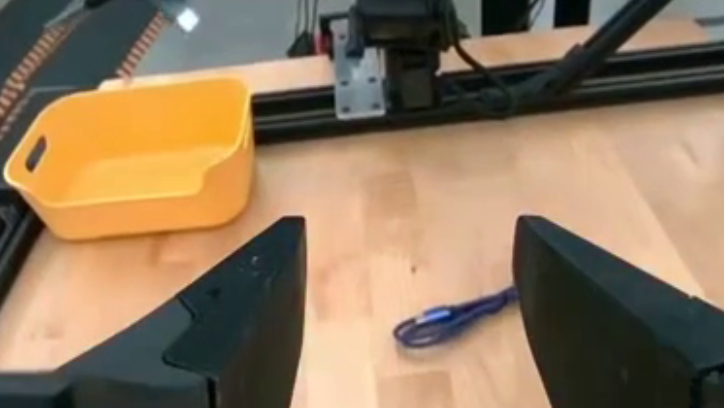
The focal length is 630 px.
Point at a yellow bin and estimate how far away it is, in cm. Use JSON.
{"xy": [129, 166], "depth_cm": 63.3}
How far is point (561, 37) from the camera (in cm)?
75.5
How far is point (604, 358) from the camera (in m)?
0.075
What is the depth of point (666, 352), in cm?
6.3
